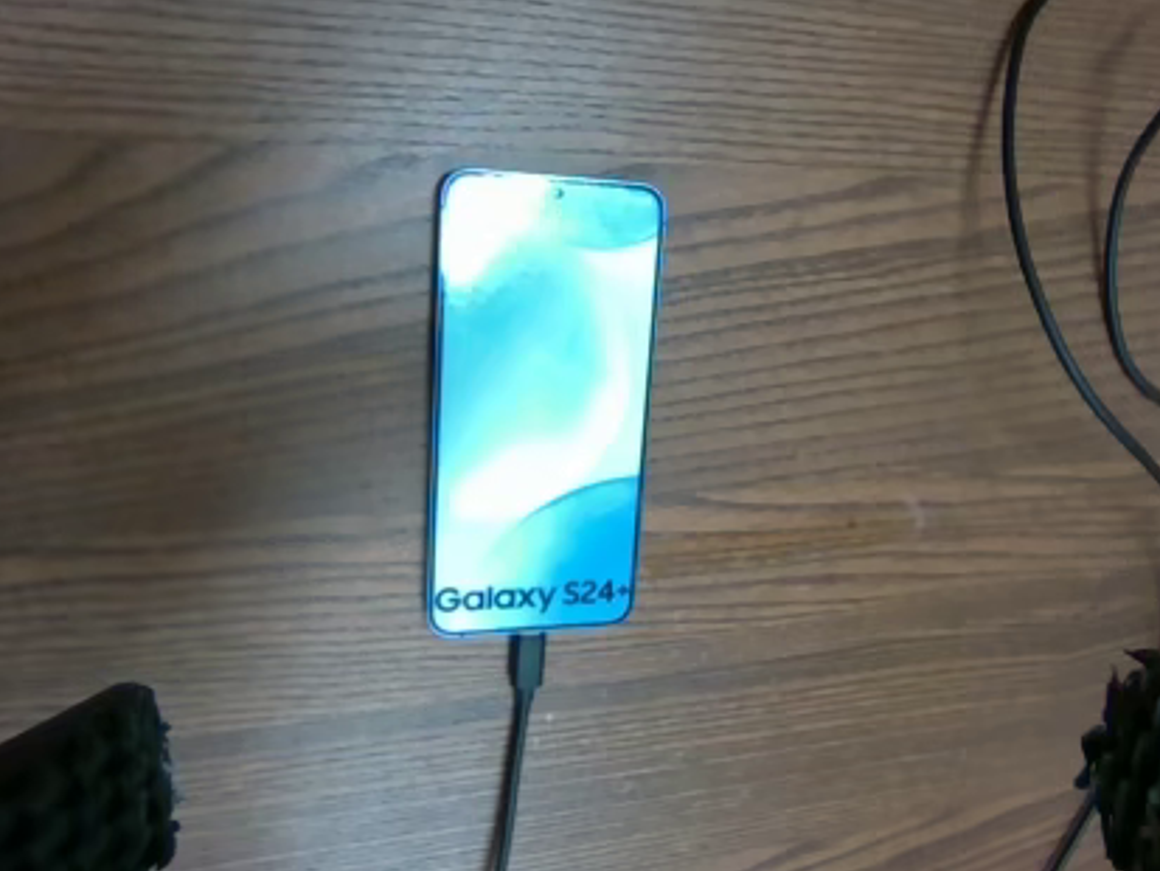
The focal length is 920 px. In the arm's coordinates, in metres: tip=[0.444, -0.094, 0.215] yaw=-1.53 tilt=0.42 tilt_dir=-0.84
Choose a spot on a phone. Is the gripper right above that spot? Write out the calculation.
Phone: at (546, 240)
Going straight down, the gripper lands at: (386, 388)
Gap right in the image ≈ 0.051 m
Gap up in the image ≈ 0.048 m
Image right, in the arm's axes = (cos(yaw), sin(yaw)) = (cos(-1.53), sin(-1.53)) = (0.041, -0.999)
Image up, in the arm's axes = (-sin(yaw), cos(yaw)) = (0.999, 0.041)
Move = gap right · image right + gap up · image up = 0.051 · (0.041, -0.999) + 0.048 · (0.999, 0.041) = (0.050, -0.049) m
Goal = tip + move = (0.444, -0.094) + (0.050, -0.049) = (0.494, -0.143) m
Distance to move = √(0.050² + (-0.049)²) = 0.070 m
Lined up (within 0.02 m)? 0.070 ≥ 0.02, so no
